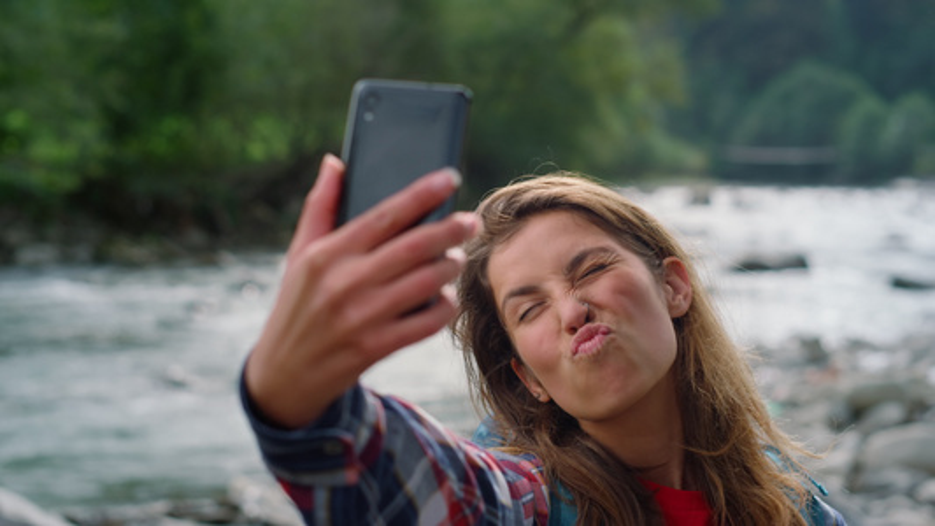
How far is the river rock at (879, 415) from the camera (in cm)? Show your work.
Edge pixels: (857, 425), (907, 409)
Actual span ≈ 36.3 cm
Apparent span = sqrt((907 - 857)^2 + (425 - 409)^2) = 52 px
Focal length ≈ 980 px
Depth = focal length * actual span / apparent span = 980 * 36.3 / 52 = 684.1 cm
